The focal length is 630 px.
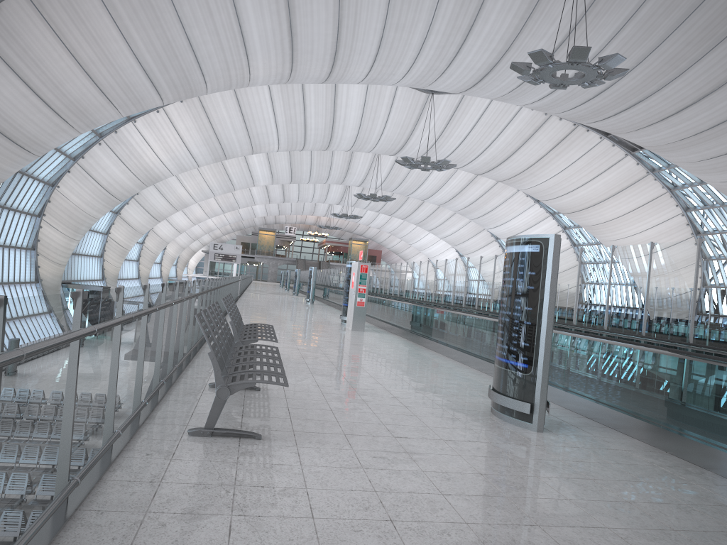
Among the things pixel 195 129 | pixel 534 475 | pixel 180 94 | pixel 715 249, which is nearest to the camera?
pixel 534 475

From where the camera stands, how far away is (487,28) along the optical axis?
26884 mm

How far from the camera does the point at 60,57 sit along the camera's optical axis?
24.0 metres

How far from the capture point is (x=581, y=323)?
10469 millimetres

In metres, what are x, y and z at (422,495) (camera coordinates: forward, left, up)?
(3.78, -0.35, -1.34)

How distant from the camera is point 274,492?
11.8 feet

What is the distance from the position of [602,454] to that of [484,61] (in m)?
26.7

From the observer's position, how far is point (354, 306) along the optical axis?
16.6 metres

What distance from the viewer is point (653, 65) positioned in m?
28.1

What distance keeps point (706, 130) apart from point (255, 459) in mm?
33590

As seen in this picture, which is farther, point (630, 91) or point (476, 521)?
point (630, 91)

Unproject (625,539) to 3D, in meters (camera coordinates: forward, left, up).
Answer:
(3.38, -1.41, -1.44)

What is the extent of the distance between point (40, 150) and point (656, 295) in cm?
2785

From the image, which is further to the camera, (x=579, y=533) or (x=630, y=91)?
(x=630, y=91)

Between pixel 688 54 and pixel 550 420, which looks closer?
pixel 550 420

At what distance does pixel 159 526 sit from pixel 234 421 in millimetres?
2229

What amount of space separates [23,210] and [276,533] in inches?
1649

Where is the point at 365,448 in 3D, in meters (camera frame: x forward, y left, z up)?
(4.74, -0.01, -1.33)

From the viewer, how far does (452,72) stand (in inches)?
1206

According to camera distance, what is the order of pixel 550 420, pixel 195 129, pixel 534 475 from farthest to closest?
pixel 195 129 > pixel 550 420 > pixel 534 475

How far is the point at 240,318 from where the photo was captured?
30.5 feet

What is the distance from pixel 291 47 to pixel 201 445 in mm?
25614

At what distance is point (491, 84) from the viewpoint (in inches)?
1256
